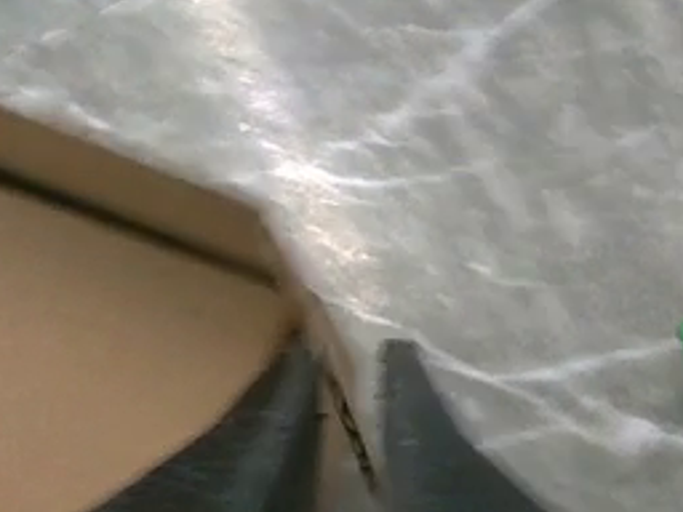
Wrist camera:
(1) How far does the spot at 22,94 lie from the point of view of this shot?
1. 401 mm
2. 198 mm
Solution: 1. 401 mm
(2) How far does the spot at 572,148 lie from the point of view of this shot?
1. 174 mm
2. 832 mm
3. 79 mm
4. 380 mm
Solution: 4. 380 mm
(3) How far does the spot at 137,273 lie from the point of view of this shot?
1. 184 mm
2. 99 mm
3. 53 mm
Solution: 1. 184 mm
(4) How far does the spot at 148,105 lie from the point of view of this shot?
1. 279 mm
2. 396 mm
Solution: 2. 396 mm
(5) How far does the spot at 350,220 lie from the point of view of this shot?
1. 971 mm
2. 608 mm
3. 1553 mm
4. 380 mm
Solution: 4. 380 mm
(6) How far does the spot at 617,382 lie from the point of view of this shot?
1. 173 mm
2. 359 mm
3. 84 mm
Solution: 2. 359 mm
